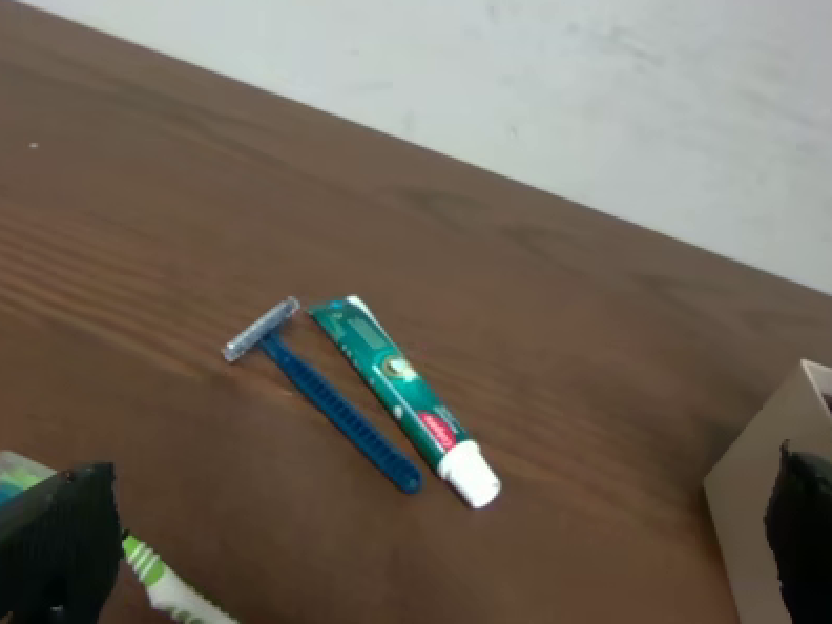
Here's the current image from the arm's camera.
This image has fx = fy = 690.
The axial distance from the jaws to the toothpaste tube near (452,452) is 6 inches.
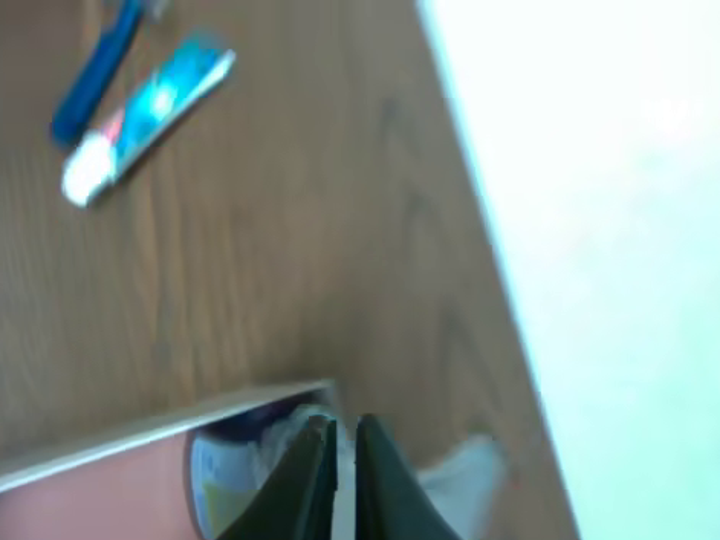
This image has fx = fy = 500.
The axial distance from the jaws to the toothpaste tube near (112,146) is 8 inches.
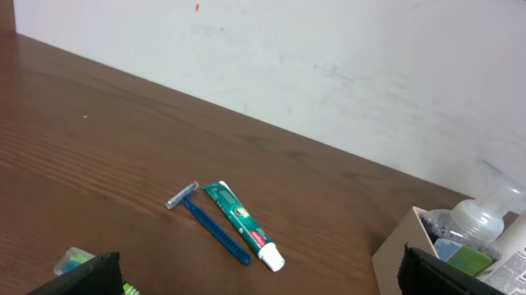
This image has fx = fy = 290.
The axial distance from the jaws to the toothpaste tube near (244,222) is 8 inches.
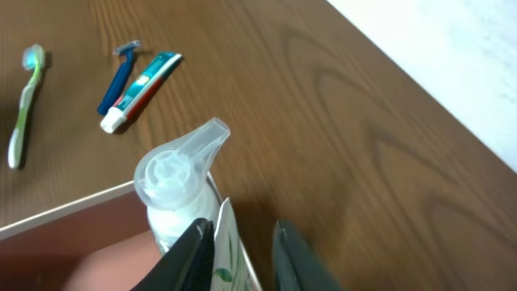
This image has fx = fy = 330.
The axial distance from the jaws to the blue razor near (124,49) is 15 inches.
